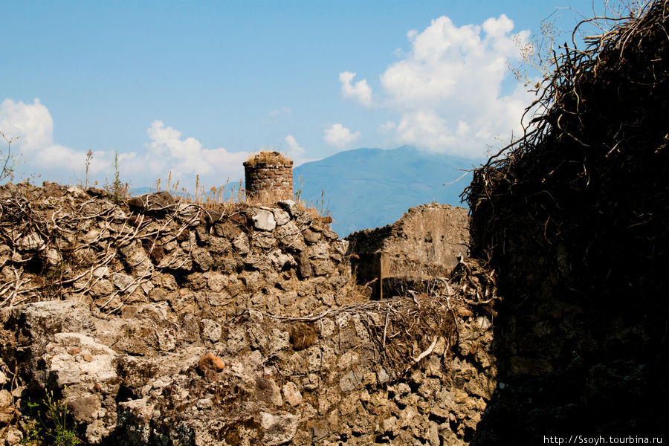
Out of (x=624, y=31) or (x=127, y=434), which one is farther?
(x=624, y=31)

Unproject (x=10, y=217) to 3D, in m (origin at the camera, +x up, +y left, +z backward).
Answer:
(0.06, 3.36, -5.16)

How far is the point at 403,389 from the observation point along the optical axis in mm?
4719

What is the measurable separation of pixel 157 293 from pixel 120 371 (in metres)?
2.53

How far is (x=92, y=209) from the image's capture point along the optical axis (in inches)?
227

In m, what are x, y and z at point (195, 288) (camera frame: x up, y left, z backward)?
(-0.86, 1.84, -6.55)

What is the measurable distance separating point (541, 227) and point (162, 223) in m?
4.49

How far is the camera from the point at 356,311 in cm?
475

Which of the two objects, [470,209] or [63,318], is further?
[470,209]

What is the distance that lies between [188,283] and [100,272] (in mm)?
1127

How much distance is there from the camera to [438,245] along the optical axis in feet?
52.5

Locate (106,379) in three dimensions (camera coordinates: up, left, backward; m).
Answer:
(-1.15, 1.68, -3.66)

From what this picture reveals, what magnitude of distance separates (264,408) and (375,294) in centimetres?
539

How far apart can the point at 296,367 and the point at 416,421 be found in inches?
54.0

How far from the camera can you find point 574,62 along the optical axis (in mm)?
5000

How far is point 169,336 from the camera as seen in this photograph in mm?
4500

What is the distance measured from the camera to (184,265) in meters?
6.41

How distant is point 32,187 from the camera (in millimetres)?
5457

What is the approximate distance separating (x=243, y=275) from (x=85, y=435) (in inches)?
144

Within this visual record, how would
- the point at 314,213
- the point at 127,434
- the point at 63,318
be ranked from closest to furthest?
the point at 127,434, the point at 63,318, the point at 314,213

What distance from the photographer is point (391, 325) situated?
4.77 meters

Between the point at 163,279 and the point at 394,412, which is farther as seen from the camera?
the point at 163,279

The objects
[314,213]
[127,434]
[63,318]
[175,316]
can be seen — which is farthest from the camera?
[314,213]
